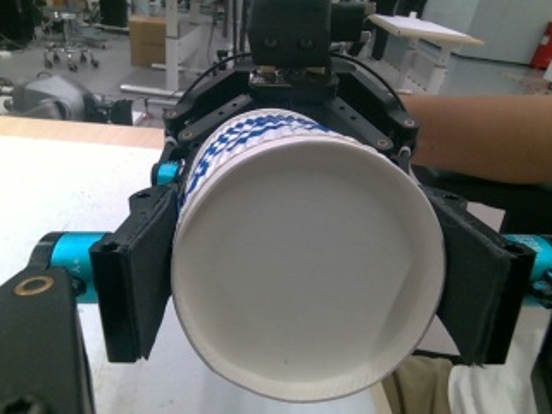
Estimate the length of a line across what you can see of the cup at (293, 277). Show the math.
Real size ≈ 5.9 cm
Edges: (242, 386), (358, 143)
Size in pixels = √((358 - 242)² + (386 - 143)²) = 269 px
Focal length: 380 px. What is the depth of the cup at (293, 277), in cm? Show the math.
Distance from the camera = focal length × real size / size in pixels = 380 × 5.9 / 269 = 8.3 cm
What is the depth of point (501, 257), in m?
0.070
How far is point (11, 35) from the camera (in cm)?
345.3
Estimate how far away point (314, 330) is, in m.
0.088
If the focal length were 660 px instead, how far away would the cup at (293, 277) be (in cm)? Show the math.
Distance from the camera = focal length × real size / size in pixels = 660 × 5.9 / 269 = 14.5 cm
